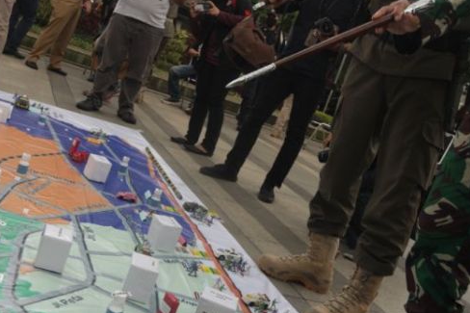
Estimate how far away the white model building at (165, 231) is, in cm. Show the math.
Edge pixels: (164, 215), (164, 253)
Physical size ≈ 19.2 cm
Apparent size = 253 − 215 = 38 px
Focal length ≈ 640 px
Depth = focal length × physical size / apparent size = 640 × 19.2 / 38 = 323.4 cm
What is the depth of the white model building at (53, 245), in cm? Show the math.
Edge pixels: (60, 224), (48, 272)
Physical size ≈ 19.2 cm
Apparent size = √((60 − 48)² + (272 − 224)²) = 49 px
Depth = focal length × physical size / apparent size = 640 × 19.2 / 49 = 250.8 cm
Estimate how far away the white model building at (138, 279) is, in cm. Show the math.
Edge pixels: (148, 255), (135, 302)
Physical size ≈ 19.1 cm
Apparent size = √((148 − 135)² + (302 − 255)²) = 49 px
Depth = focal length × physical size / apparent size = 640 × 19.1 / 49 = 249.5 cm
